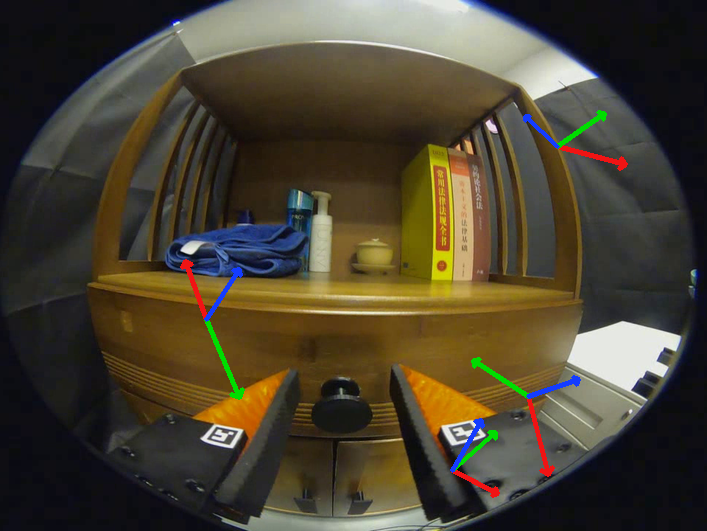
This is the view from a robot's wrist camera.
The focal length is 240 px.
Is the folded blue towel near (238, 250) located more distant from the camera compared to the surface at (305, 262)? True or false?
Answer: false
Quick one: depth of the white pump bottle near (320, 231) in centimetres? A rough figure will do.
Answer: 49 cm
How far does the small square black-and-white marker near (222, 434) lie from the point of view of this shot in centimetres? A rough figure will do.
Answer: 6 cm
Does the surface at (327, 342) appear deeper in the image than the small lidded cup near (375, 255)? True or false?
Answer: false
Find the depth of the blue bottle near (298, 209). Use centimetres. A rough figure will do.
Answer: 46 cm
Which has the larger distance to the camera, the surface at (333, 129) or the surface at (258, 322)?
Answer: the surface at (333, 129)
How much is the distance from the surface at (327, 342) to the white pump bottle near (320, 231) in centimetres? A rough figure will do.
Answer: 36 cm
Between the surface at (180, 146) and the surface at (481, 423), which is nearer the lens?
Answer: the surface at (481, 423)
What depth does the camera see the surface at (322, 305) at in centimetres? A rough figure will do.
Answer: 17 cm
